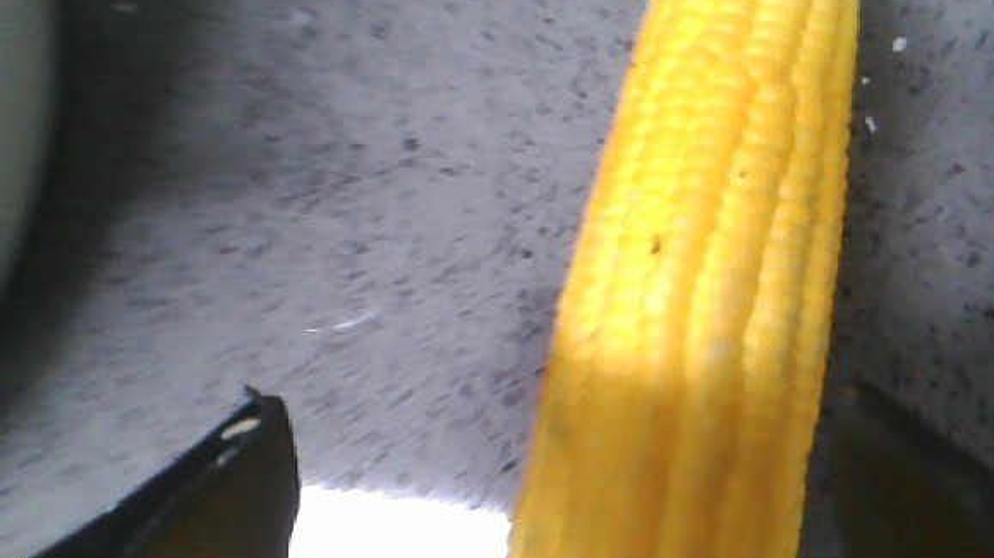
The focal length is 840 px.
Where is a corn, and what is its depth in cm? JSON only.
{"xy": [658, 514], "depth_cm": 13.4}
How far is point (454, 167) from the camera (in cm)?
20.8
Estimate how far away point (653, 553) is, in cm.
13.2
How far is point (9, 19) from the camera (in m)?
0.200
